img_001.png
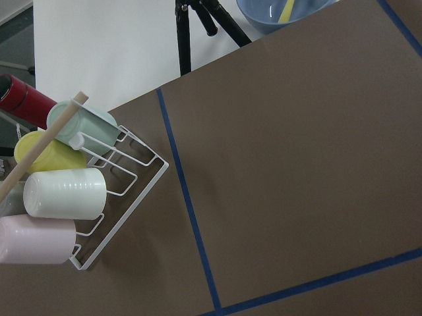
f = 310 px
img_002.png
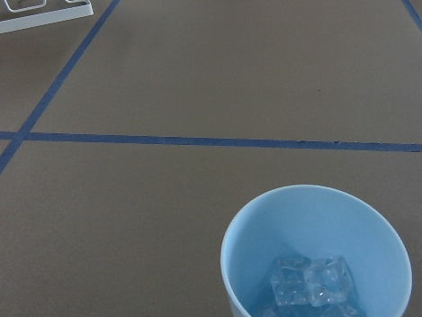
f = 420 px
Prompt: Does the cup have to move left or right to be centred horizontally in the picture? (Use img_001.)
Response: right

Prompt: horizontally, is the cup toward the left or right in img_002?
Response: right

